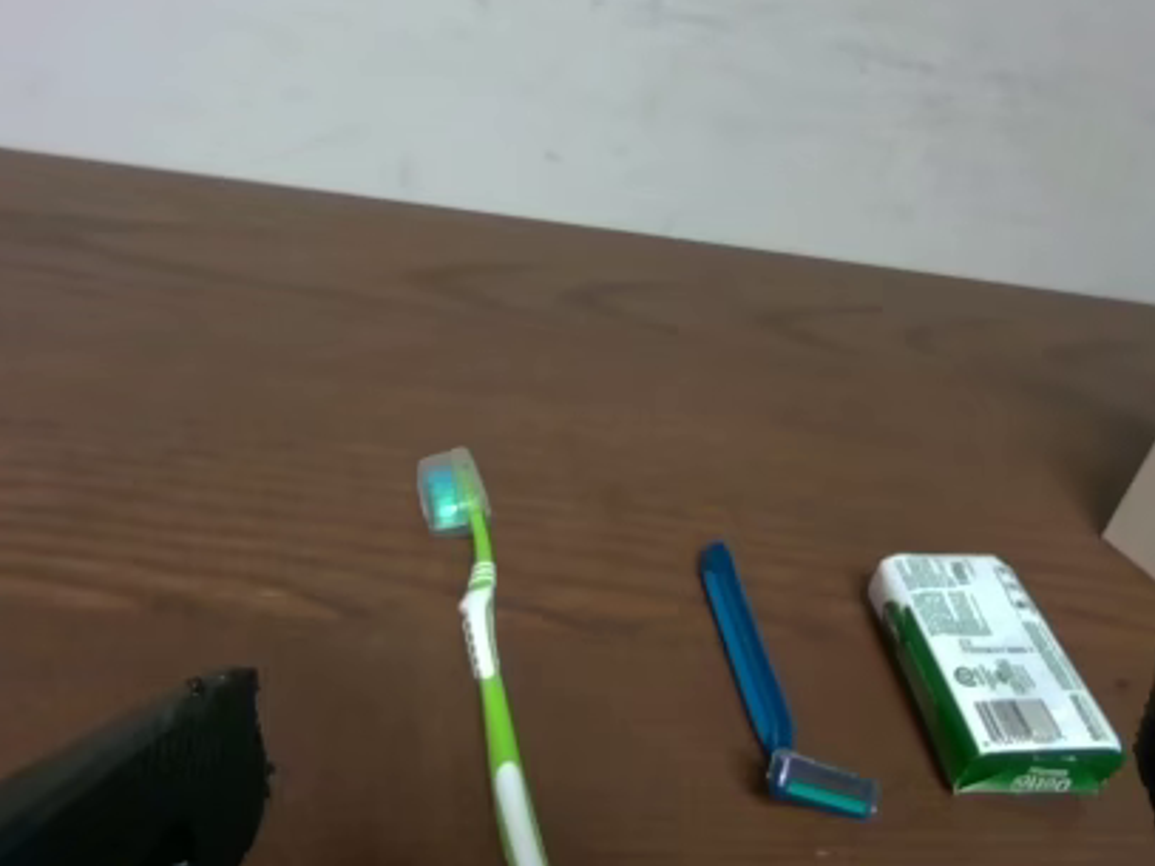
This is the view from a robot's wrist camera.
closest to cam between the small green box and the green toothbrush? Answer in a sentence. Answer: Weighing the small green box against the green toothbrush for camera distance, the nearer is the small green box.
how long is the thing, the small green box
Report lengths in metres. Answer in a sentence. Answer: From one end to the other, the small green box is roughly 0.085 meters.
